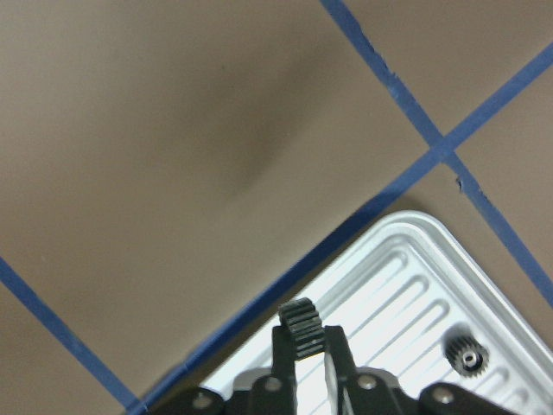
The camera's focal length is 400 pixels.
<question>At which pixel can you see the white ridged tray, and how far away, in centimeters?</question>
<answer>(393, 277), 23.9 centimeters</answer>
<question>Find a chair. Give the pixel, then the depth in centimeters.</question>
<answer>I can't find the chair in this picture.</answer>
